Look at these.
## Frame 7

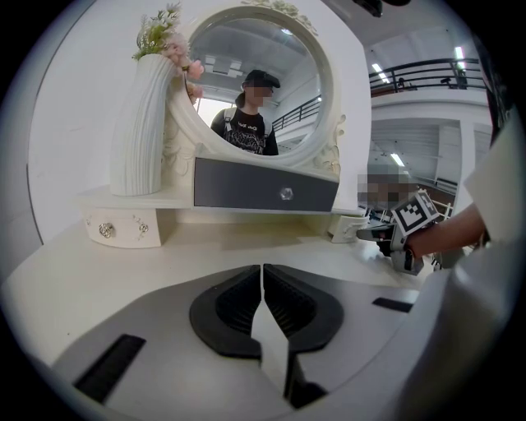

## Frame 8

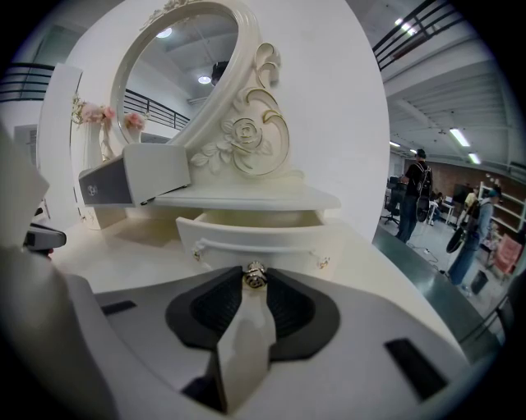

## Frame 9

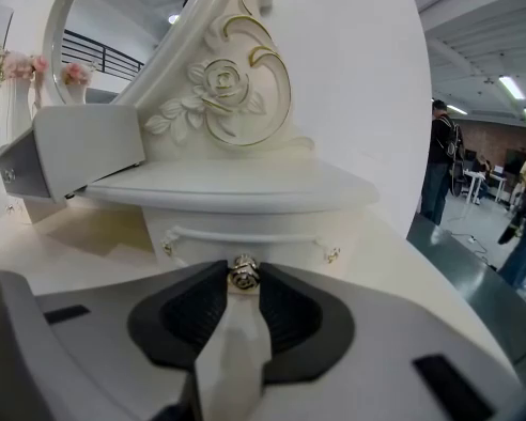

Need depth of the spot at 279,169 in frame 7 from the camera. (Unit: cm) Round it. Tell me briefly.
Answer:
That's 16 centimetres.
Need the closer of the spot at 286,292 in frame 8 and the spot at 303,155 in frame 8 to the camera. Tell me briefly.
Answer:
The spot at 286,292 in frame 8, I think.
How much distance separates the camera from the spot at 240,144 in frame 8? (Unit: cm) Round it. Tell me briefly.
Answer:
That's 21 centimetres.
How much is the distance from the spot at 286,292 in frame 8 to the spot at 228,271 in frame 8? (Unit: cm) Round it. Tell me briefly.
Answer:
Looks like 5 centimetres.
